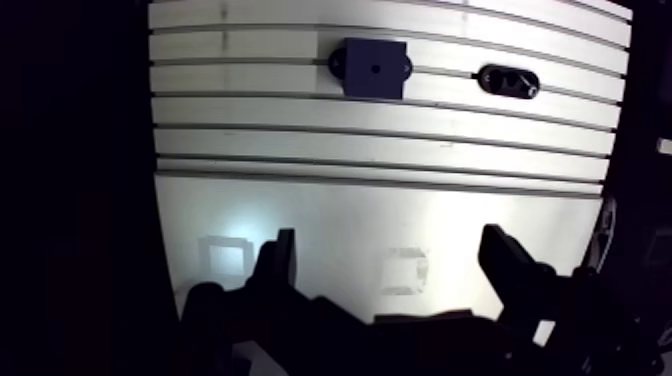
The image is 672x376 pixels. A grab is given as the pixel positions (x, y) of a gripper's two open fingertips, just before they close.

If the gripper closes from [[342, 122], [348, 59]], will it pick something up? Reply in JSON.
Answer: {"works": false, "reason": "finger_hits_object"}

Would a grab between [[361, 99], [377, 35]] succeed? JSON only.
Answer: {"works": true}

